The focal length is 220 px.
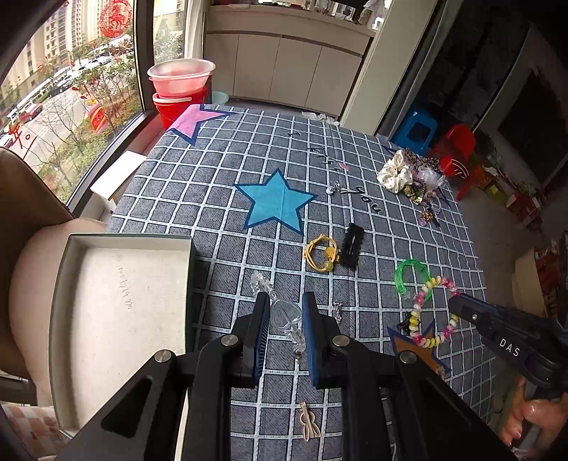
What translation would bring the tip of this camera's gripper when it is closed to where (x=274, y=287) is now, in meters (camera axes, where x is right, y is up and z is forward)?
(-0.015, -0.021, 0.141)

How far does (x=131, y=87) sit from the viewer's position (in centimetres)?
78.8

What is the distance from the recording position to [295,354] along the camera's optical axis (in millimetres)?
234

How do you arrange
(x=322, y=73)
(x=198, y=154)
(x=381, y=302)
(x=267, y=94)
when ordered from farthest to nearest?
(x=267, y=94)
(x=322, y=73)
(x=198, y=154)
(x=381, y=302)

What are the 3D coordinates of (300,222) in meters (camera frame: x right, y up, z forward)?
(0.020, 0.031, 0.327)

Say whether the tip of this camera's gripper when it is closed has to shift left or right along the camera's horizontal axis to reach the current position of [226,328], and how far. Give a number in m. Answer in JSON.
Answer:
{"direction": "left", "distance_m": 0.070}

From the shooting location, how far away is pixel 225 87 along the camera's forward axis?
1351 mm

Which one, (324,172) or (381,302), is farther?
(324,172)

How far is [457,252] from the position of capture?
37.6cm

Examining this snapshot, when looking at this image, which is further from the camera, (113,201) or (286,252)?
(113,201)

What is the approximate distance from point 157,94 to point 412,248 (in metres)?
1.403

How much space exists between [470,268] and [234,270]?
19.50 inches

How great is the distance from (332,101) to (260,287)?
5.468 feet

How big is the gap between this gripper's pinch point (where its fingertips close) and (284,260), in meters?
0.163

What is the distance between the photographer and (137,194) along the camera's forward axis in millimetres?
295

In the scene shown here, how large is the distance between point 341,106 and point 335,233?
5.156 feet

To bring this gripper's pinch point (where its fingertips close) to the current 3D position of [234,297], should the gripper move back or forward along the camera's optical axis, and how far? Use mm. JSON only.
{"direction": "forward", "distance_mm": 124}

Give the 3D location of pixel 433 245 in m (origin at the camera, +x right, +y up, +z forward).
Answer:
(0.291, -0.005, 0.363)

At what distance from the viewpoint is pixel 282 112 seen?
148.0cm

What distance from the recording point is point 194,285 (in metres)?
0.251

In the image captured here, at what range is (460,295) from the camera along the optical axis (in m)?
0.176

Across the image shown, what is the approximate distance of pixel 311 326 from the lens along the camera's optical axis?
0.295 feet

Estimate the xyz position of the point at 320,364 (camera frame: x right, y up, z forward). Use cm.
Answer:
(1.2, -4.4, 7.0)

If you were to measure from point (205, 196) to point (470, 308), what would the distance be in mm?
379

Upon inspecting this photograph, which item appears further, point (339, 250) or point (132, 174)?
point (132, 174)

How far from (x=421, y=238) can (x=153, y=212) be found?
0.471 meters

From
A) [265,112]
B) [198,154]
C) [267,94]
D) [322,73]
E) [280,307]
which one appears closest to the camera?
[280,307]
